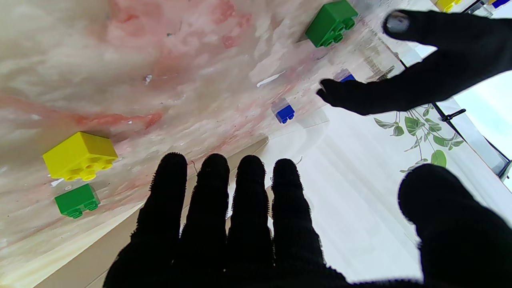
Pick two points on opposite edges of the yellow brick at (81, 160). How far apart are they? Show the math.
Physical span ≈ 3.6 cm
Edge pixels: (67, 138), (93, 178)
Span in pixels = sqrt((93 - 67)^2 + (178 - 138)^2) = 48 px
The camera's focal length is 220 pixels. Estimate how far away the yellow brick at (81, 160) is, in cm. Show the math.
Depth = focal length * physical span / span in pixels = 220 * 3.6 / 48 = 16.5 cm
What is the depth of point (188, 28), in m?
0.127
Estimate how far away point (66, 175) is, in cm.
15.5
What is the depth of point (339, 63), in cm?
36.2
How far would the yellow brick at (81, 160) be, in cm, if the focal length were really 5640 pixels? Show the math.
Depth = focal length * physical span / span in pixels = 5640 * 3.6 / 48 = 423.0 cm
